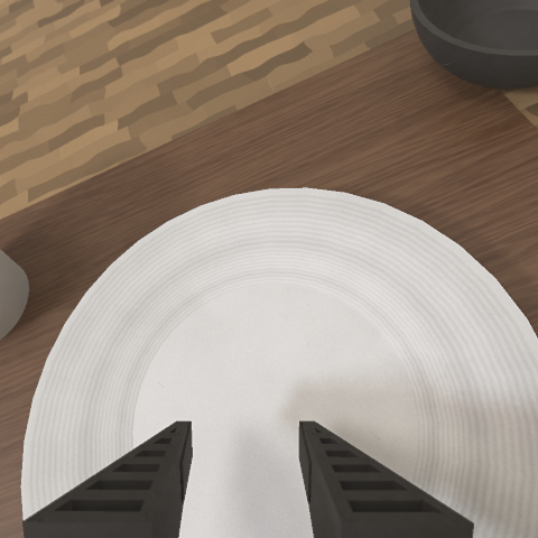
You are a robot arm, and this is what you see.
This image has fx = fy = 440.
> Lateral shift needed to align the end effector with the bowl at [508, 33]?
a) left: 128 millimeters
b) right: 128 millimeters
b) right: 128 millimeters
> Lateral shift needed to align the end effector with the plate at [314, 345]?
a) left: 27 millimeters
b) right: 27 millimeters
b) right: 27 millimeters
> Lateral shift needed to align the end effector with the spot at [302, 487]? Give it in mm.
right: 20 millimeters
